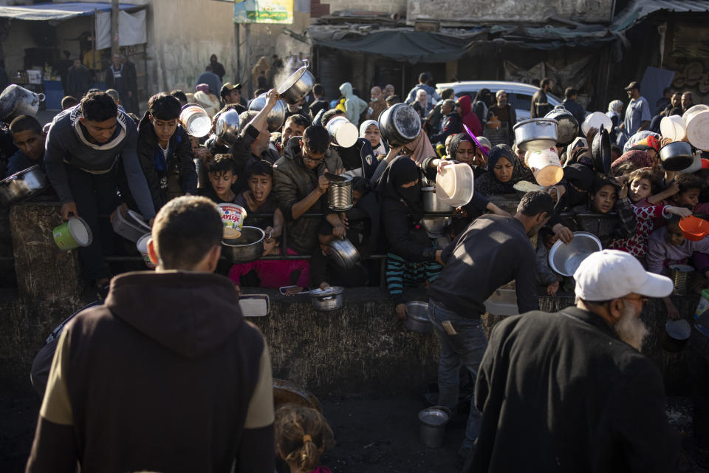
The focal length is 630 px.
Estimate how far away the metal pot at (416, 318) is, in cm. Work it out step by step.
Edges: (419, 300), (419, 333)
Real span ≈ 23.8 cm
Apparent span = 333 − 300 = 33 px
Depth = focal length × real span / apparent span = 630 × 23.8 / 33 = 454.4 cm
